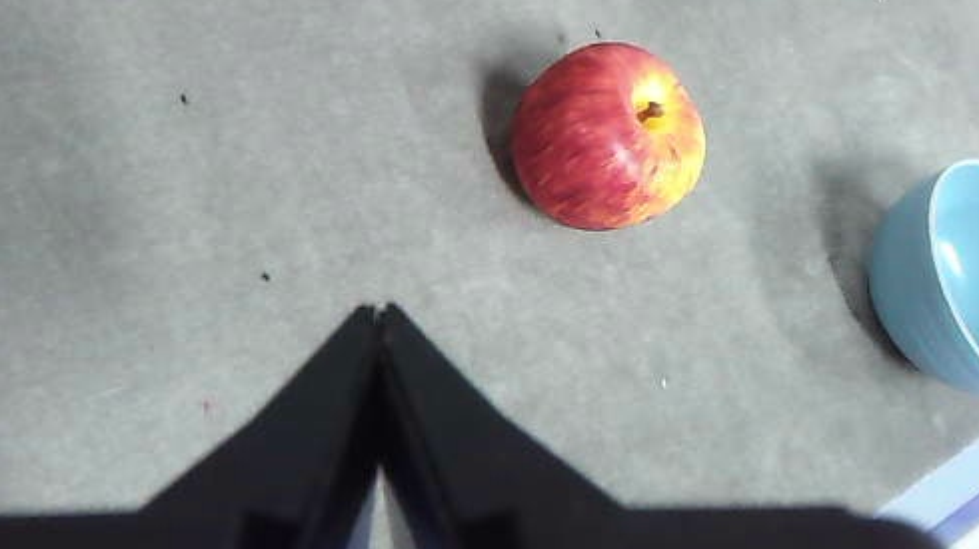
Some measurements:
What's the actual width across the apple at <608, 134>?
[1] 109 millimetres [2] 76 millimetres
[2] 76 millimetres
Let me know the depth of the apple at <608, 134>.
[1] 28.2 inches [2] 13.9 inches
[2] 13.9 inches
